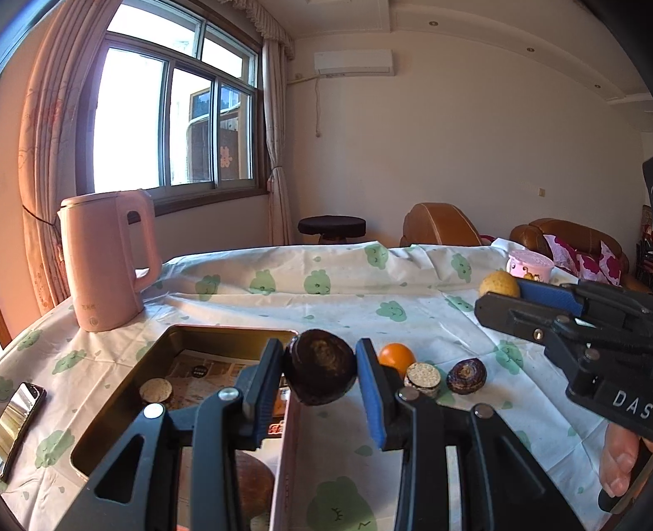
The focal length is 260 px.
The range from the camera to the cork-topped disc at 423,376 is 19.7 cm.
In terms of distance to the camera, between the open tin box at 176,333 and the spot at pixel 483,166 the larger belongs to the spot at pixel 483,166.
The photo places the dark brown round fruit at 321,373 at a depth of 10.3 cm.
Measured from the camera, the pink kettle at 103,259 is 27.3 cm away.
